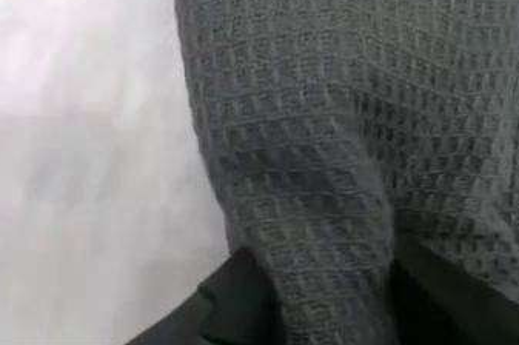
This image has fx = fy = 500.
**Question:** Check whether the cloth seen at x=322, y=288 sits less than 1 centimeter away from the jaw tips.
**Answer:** no

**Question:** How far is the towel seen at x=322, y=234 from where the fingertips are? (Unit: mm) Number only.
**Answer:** 24

